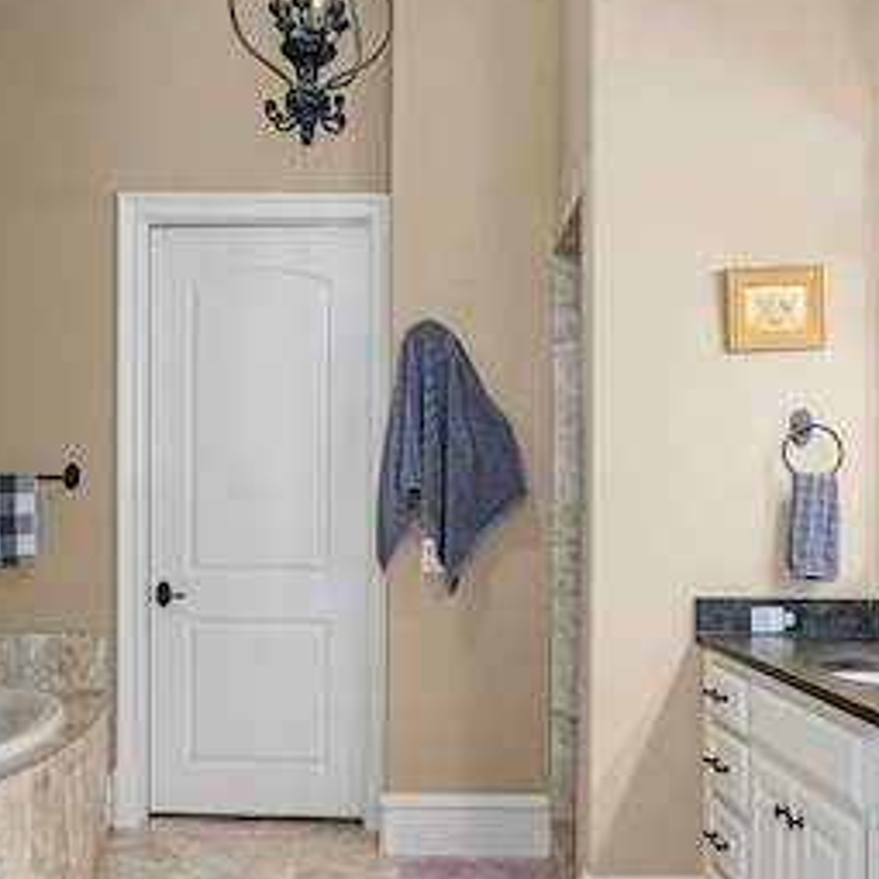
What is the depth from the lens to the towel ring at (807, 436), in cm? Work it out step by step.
Edges: (797, 408), (797, 472)
Real size across the view ≈ 16.6 cm
Size in the image = 472 − 408 = 64 px
Focal length ≈ 1070 px
Distance = focal length × real size ÷ size in the image = 1070 × 16.6 ÷ 64 = 277.5 cm
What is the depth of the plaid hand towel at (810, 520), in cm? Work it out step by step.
Edges: (813, 472), (813, 581)
Real size across the view ≈ 28.0 cm
Size in the image = 581 − 472 = 109 px
Distance = focal length × real size ÷ size in the image = 1070 × 28.0 ÷ 109 = 274.9 cm
